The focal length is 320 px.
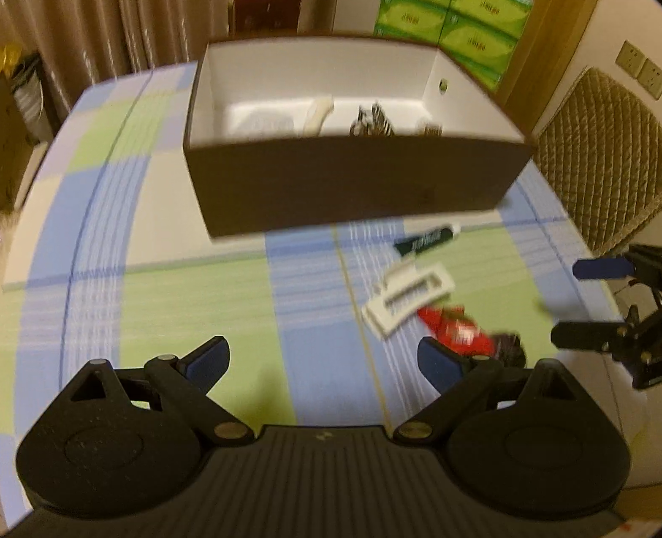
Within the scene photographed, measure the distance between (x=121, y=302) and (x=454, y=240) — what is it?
0.342 meters

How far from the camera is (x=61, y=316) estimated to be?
0.222m

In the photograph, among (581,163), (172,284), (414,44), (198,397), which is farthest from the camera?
(581,163)

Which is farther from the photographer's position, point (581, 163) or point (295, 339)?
point (581, 163)

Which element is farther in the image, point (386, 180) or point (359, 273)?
point (359, 273)

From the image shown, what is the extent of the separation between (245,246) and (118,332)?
5.68 inches

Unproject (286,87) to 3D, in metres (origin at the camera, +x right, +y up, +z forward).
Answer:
(-0.062, 0.254, 0.387)

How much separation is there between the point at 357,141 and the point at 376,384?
7.36 inches

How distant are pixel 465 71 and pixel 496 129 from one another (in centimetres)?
10.0

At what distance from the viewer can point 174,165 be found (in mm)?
329

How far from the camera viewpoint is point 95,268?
0.829 ft

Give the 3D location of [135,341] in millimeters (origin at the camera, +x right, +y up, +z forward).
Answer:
(-167, -63, 228)

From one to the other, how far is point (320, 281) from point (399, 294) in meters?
0.071

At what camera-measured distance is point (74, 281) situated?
241 mm

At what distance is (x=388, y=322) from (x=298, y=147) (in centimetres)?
14.7

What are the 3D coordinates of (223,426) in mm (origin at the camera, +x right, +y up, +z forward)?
(-24, -36, 62)

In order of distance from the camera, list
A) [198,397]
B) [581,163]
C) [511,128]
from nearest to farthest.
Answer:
[198,397], [511,128], [581,163]

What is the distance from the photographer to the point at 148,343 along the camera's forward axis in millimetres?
230

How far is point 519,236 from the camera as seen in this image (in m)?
0.343

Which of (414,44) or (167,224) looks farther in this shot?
(414,44)

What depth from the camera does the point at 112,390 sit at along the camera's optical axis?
0.211ft

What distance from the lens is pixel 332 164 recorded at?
0.233 m

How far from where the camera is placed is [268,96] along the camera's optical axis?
393mm
